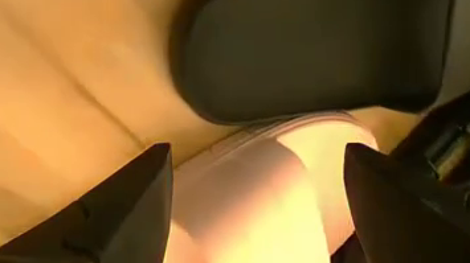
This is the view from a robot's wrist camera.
### What distance is the black slide @ (387, 31) from the robot's fingertips?
a. 3.5 inches b. 6.4 inches
b.

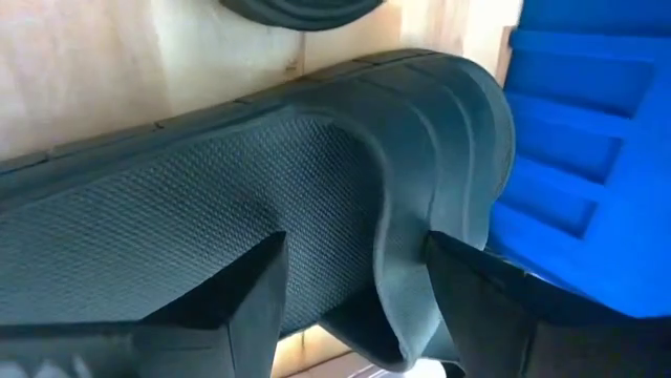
### What distance is the black slide @ (352, 159) from the robot's fingertips?
a. 1.3 inches b. 0.4 inches c. 2.2 inches d. 0.7 inches
a.

